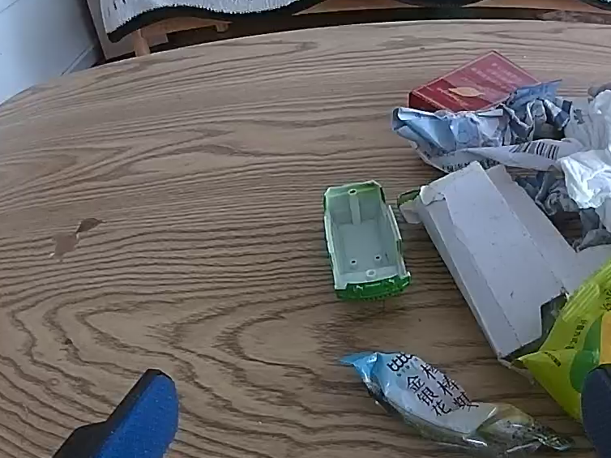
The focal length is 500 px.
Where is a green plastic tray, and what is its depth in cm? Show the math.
Location: (365, 244)
Endpoints: (327, 247), (399, 233)
Apparent size = √((399 - 327)² + (247 - 233)²) = 73 px
Physical size ≈ 3.6 cm
Depth = focal length · physical size / apparent size = 500 · 3.6 / 73 = 24.7 cm
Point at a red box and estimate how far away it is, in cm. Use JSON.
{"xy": [471, 82], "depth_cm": 34.5}
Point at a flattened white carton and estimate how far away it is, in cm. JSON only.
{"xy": [503, 248], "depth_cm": 21.7}
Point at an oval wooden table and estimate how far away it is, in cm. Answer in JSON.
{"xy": [130, 191], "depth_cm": 32.3}
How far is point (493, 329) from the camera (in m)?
0.204
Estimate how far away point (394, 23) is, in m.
0.487
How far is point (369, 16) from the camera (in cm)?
111.3
